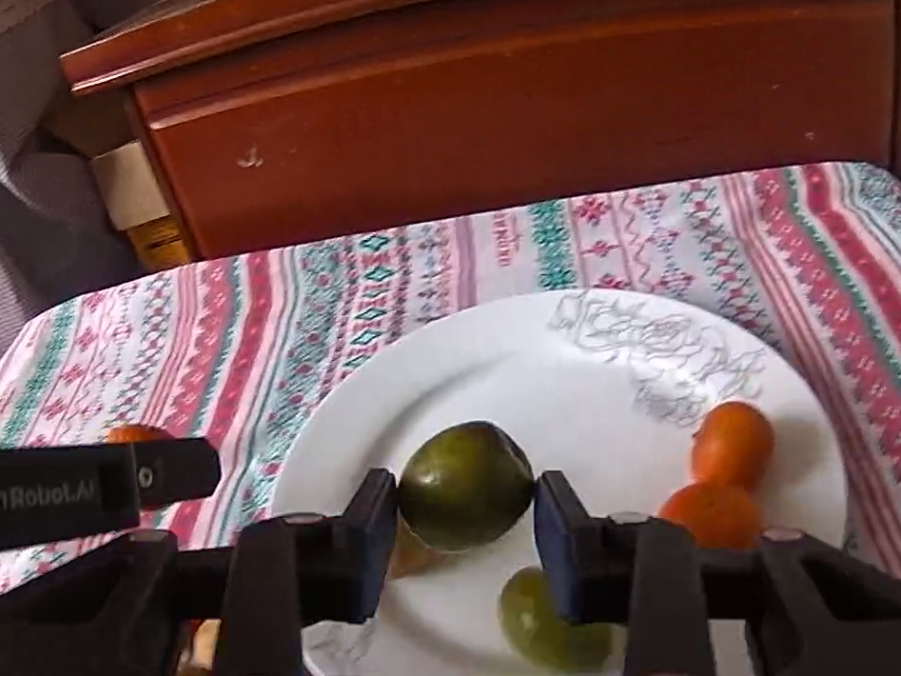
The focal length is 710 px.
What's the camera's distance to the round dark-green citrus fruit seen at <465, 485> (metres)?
0.142 metres
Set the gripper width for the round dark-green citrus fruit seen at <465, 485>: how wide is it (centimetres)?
2.9 centimetres
